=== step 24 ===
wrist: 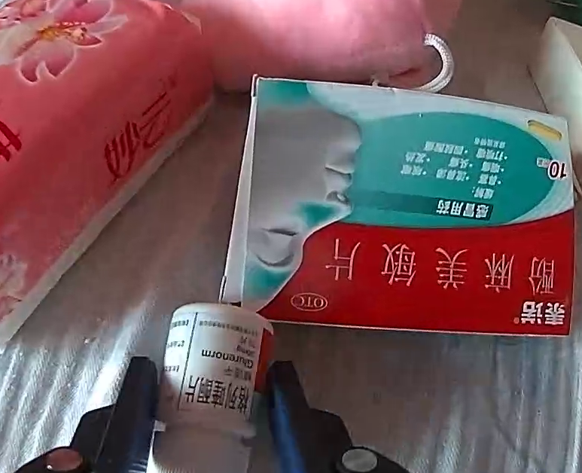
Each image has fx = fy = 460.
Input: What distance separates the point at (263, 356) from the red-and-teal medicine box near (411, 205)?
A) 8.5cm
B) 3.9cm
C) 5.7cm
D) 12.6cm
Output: C
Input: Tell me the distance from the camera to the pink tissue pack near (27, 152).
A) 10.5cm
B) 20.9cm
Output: A
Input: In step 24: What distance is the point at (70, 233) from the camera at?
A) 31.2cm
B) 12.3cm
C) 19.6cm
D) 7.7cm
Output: B
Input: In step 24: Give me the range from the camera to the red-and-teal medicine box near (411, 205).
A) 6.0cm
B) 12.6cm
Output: B
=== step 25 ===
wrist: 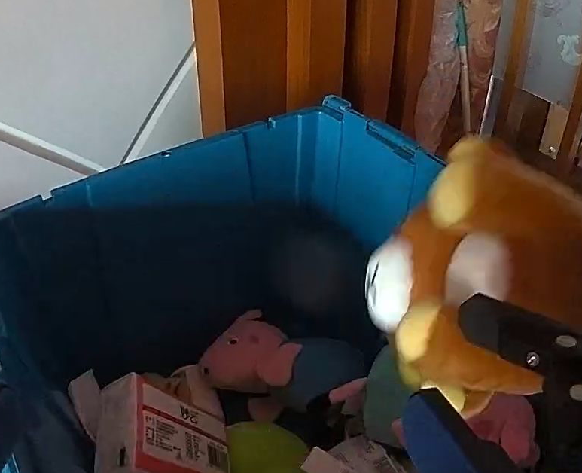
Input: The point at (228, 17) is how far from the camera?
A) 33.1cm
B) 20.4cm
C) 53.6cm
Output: C
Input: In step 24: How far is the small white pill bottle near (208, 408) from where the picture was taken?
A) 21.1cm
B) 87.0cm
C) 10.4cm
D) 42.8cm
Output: C
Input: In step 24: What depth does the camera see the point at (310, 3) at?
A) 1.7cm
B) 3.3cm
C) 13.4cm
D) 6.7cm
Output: C
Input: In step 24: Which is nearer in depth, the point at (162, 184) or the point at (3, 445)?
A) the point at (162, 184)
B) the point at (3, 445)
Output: B
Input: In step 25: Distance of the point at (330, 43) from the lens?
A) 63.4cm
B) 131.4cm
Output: A
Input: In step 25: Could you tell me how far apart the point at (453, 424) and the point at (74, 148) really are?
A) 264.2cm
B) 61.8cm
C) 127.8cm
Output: B
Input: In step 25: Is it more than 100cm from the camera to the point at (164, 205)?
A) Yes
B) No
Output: B
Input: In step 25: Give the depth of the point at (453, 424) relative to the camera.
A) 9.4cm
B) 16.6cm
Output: A
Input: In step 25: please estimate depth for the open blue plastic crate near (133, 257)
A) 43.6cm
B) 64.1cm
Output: A
